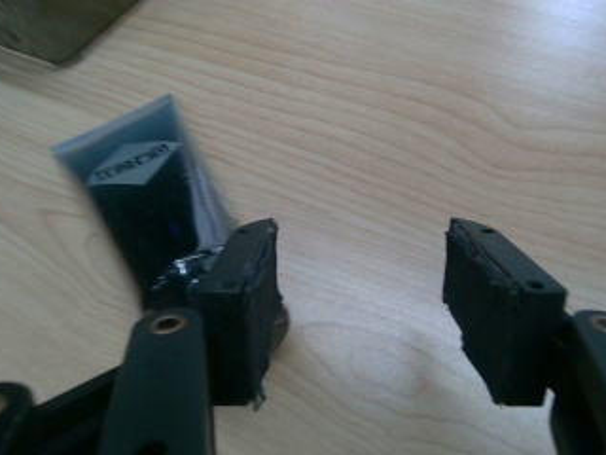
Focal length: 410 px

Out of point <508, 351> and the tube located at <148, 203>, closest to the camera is point <508, 351>.
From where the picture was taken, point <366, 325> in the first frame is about 14.3 cm away.
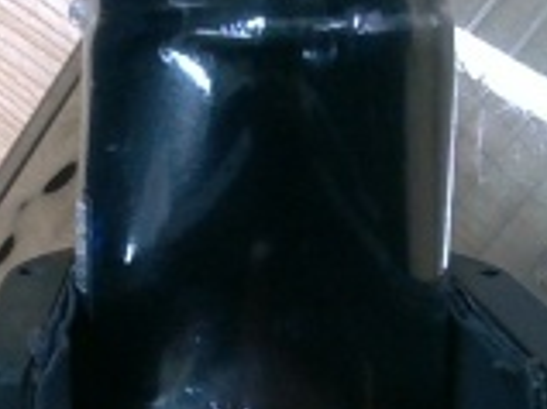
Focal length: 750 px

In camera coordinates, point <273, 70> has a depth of 7.6 cm.
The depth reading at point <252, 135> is 7.7 cm.
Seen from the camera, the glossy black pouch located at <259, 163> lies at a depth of 7.7 cm.
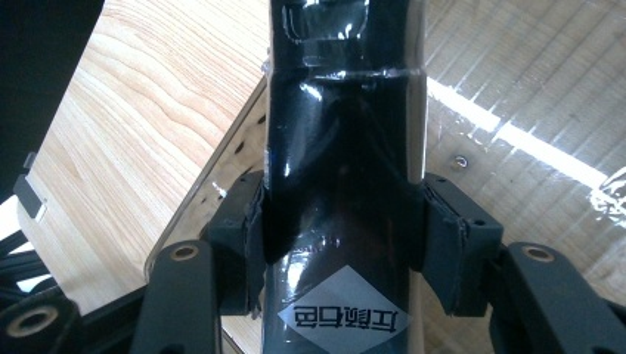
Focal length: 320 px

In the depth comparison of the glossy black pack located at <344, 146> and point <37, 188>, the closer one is the glossy black pack located at <344, 146>.
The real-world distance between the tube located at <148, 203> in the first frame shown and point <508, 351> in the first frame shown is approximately 12.9 cm.
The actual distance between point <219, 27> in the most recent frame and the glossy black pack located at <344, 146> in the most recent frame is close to 19.5 cm.
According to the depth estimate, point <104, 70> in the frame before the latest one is 7.9 cm from the camera.
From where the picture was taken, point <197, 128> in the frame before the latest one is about 7.7 cm away.
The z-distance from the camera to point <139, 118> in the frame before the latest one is 7.8 cm.
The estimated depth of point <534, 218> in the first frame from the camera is 15.3 cm.
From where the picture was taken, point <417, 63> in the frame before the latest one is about 8.2 cm away.
